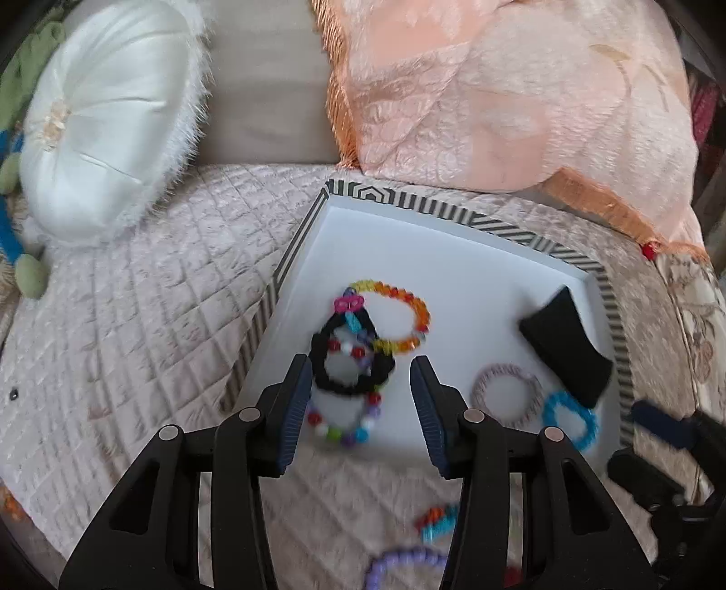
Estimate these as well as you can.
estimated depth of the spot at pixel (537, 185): 12 inches.
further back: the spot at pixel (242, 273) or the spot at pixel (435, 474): The spot at pixel (242, 273).
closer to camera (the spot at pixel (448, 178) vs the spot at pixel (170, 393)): The spot at pixel (170, 393).
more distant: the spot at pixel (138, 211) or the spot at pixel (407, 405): The spot at pixel (138, 211).
